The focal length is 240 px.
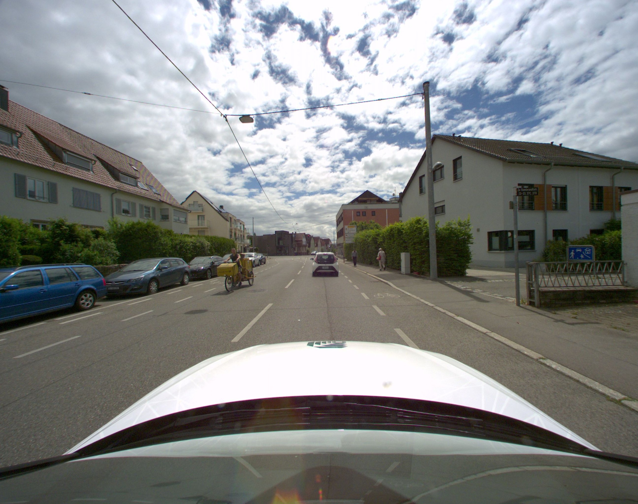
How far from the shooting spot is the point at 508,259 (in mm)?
14573

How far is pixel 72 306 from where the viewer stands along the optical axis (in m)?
6.89

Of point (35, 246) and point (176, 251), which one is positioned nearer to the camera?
point (35, 246)

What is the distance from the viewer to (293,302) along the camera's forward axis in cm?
727

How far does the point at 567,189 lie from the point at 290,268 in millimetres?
21026

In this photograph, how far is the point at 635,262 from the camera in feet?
18.9

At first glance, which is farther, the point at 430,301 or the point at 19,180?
the point at 19,180

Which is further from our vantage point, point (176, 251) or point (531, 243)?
point (176, 251)

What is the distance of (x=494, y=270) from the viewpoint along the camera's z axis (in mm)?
13352

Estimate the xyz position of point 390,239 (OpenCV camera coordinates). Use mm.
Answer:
(4822, -782, 17081)

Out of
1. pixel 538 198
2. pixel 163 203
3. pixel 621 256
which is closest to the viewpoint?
pixel 621 256

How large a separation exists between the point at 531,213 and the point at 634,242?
1086 centimetres

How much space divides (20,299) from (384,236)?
58.3 feet

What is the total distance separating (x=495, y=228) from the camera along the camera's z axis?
15118 mm

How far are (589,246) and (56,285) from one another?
1985cm

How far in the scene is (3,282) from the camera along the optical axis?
17.8 ft

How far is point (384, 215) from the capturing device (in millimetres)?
47159

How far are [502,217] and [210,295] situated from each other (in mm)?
16653

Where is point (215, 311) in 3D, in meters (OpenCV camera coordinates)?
(-2.89, 1.60, 6.36)

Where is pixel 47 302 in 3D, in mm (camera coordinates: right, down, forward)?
(-7158, 1331, 6185)

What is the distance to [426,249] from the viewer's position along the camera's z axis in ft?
38.5

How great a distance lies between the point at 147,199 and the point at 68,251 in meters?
16.7

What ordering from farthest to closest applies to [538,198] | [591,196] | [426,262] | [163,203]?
[163,203] → [591,196] → [538,198] → [426,262]
